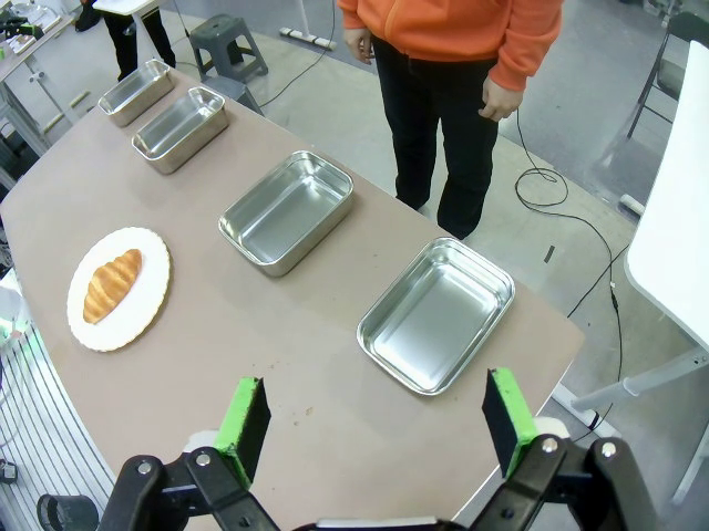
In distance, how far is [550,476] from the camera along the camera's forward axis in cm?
8.5

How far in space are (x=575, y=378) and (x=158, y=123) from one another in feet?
4.811

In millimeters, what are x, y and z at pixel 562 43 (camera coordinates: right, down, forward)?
(1386, -1542, 2116)

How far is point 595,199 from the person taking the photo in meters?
1.570

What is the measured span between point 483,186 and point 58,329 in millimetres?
1203

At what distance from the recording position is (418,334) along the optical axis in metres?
0.509

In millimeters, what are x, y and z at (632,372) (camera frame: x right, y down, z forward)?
(1032, 367, 1213)

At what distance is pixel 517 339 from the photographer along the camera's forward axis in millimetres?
488

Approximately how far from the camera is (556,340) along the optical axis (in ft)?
1.571

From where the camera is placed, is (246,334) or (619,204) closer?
(246,334)

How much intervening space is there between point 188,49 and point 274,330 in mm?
2988

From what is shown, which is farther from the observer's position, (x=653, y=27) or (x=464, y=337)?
(x=653, y=27)

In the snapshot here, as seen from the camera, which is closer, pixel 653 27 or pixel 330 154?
pixel 330 154

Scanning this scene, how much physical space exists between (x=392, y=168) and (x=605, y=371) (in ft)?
4.037

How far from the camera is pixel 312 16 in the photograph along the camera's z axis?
2458 millimetres

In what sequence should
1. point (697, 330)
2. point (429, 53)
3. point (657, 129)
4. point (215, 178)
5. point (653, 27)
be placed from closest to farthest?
point (697, 330)
point (215, 178)
point (429, 53)
point (657, 129)
point (653, 27)

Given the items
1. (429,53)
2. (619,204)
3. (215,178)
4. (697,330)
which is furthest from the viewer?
(619,204)

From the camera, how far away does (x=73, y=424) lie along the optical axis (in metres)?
0.637

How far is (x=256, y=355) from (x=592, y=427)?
1197 mm

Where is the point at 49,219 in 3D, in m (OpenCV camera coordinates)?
(-0.675, -0.120, 0.698)

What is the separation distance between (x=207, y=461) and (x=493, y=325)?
41.2 cm

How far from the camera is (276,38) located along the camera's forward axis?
2457mm

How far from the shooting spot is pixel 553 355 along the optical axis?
471 mm
